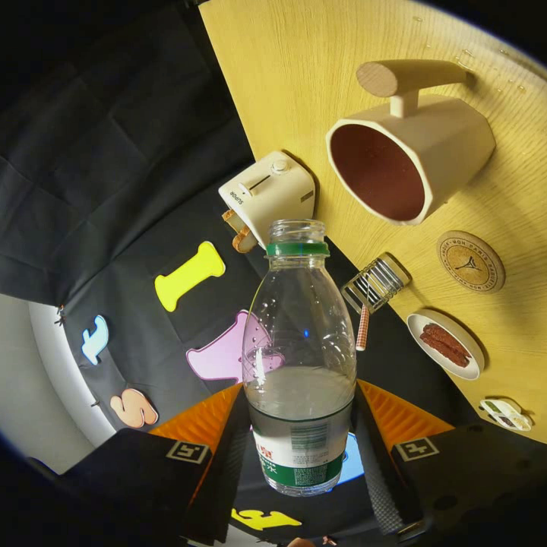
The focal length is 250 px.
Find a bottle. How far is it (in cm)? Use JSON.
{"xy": [299, 339], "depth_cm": 10.5}
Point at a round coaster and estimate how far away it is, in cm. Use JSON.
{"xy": [468, 257], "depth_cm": 24.7}
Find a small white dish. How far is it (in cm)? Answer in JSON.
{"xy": [424, 316], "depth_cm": 41.3}
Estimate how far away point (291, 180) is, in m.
0.43
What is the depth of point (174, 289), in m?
0.84
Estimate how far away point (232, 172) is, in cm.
100.4
